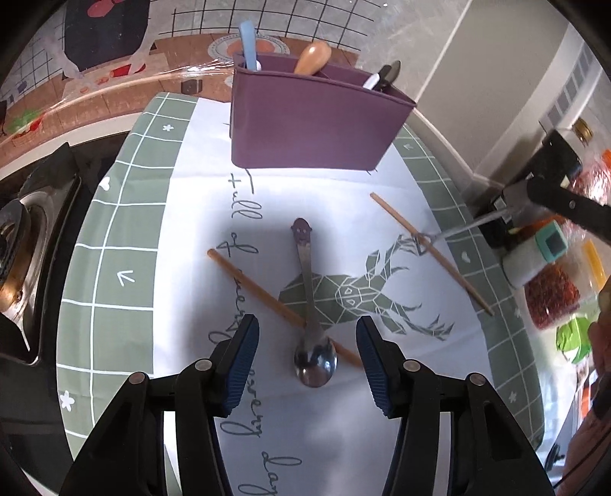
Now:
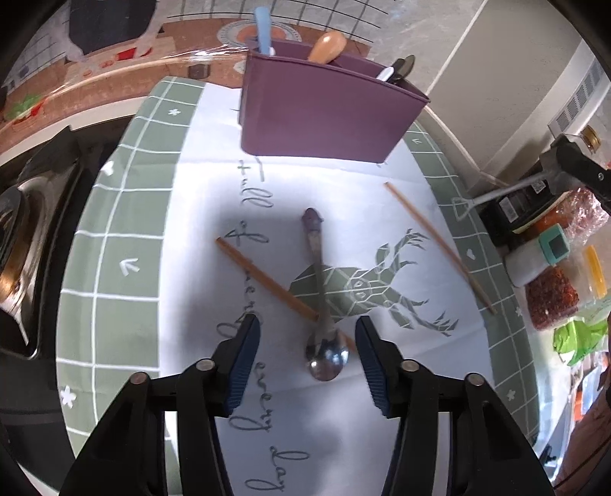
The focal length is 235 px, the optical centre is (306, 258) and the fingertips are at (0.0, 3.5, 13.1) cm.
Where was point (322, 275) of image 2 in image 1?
[311, 283]
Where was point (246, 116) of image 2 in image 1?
[234, 130]
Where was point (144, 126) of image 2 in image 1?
[139, 142]
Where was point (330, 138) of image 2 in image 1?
[318, 149]
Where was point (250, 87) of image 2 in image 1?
[236, 103]
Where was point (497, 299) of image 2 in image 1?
[494, 301]
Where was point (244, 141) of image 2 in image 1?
[235, 155]
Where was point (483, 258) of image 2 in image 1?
[479, 260]
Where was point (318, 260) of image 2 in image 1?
[307, 269]
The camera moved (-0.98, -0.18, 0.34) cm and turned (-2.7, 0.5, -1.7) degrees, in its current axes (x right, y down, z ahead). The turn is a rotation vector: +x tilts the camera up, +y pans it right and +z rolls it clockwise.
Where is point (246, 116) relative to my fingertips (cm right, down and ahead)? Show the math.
Match in image 1: (234, 130)
Lens distortion: significant, but it mostly cancels in the depth
Without the rotation = (234, 130) rotated by (2.7, -0.5, 1.7) degrees = (234, 113)
Disparity in x = 234 - 246 = -12 px
Pixels from centre = 234 - 306 = -72 px
Depth = (focal length · move right - pixels from centre · move ahead) / disparity = (235 · (-0.98) - (-72) · 0.34) / (-12) = (-230.3 - (-24.48)) / (-12) = -205.82 / (-12) = 17.2 cm
Right of the camera ≈ -5.2 cm
Down from the camera ≈ -12.3 cm
Offset = (right, down, depth) - fingertips = (-5.2, -12.3, 17.2) - (0.0, 3.5, 13.1) = (-5.2, -15.8, 4.1) cm
Is that point where the fingertips would close? no
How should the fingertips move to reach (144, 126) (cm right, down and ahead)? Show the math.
Match in image 1: (139, 142)
Lens distortion: too large to triangulate
Depth ≈ 17.4 cm
Right of the camera ≈ -17.0 cm
Down from the camera ≈ -13.8 cm
Offset = (right, down, depth) - fingertips = (-17.0, -13.8, 17.4) - (0.0, 3.5, 13.1) = (-17.0, -17.3, 4.3) cm
Is that point where the fingertips would close? no
